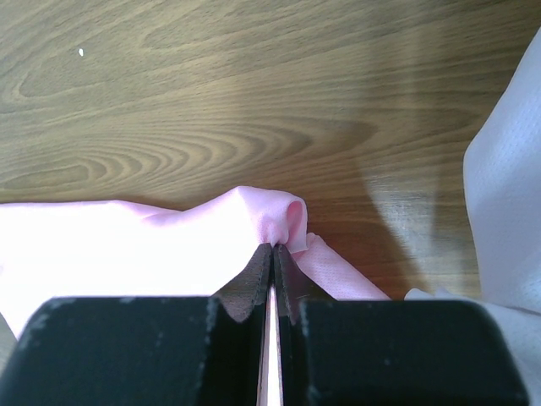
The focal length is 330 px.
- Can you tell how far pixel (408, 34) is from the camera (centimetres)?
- ~14.7 centimetres
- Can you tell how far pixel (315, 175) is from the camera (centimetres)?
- ~18.9 centimetres
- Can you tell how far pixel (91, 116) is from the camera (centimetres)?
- ~24.3 centimetres
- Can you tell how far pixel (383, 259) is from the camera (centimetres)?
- ~19.0 centimetres
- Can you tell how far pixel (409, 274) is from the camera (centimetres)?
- ~18.6 centimetres
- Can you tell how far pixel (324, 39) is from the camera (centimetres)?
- ~16.1 centimetres
